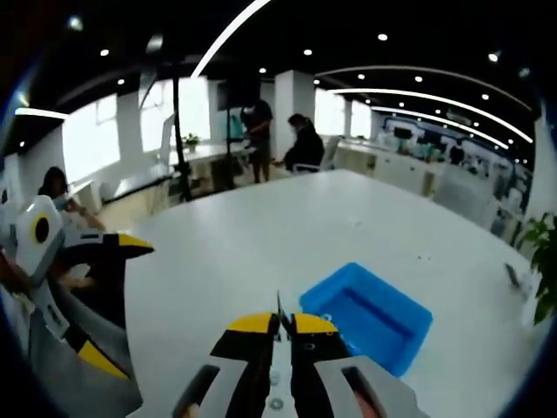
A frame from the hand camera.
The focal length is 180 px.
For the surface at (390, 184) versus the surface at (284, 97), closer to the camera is the surface at (390, 184).
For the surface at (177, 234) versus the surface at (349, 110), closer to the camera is the surface at (177, 234).
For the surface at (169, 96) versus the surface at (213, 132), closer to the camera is the surface at (169, 96).
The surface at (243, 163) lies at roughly 219 cm from the camera.
